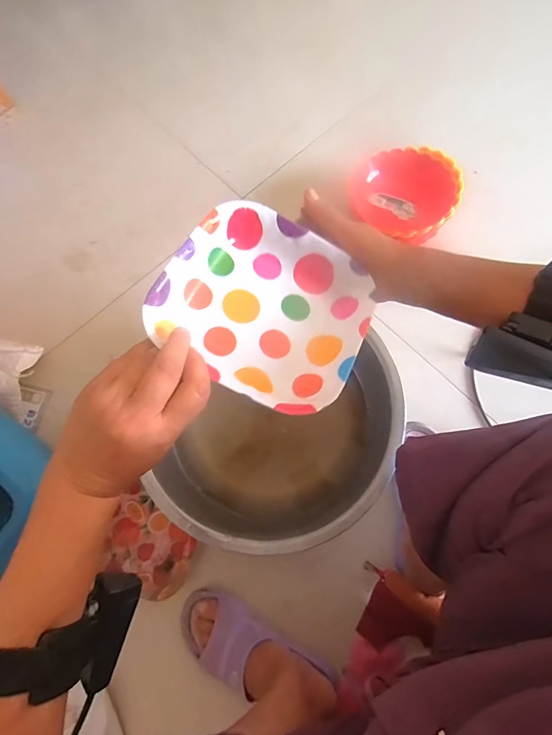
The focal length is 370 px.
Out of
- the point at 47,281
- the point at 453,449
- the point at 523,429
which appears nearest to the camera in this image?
the point at 523,429

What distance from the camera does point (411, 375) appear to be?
696 mm

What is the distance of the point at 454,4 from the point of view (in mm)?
1023

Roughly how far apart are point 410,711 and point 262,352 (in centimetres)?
27.6

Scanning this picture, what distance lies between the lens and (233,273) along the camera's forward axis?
353 mm

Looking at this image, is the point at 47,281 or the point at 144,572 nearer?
the point at 144,572

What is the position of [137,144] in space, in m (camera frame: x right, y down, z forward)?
(-0.328, -0.531, 0.887)

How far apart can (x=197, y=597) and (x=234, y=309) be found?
48.2 centimetres

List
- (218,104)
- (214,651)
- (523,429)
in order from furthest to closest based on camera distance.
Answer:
(218,104) > (214,651) > (523,429)

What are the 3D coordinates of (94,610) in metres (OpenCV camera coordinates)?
(-0.129, 0.173, 0.269)

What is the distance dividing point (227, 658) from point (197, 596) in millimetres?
92

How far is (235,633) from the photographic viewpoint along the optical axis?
21.29 inches

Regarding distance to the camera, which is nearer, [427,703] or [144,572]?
[427,703]

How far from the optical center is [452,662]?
24.5 centimetres

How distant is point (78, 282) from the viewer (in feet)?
2.516

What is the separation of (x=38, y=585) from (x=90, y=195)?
2.811ft

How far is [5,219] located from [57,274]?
0.205 meters

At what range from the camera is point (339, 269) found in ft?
1.190

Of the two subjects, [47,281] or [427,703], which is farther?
[47,281]

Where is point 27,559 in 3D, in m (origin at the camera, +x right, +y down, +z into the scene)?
(-0.160, 0.124, 0.244)

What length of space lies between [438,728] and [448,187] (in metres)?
0.742

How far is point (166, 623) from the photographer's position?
0.613 m

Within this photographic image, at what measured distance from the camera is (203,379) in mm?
259
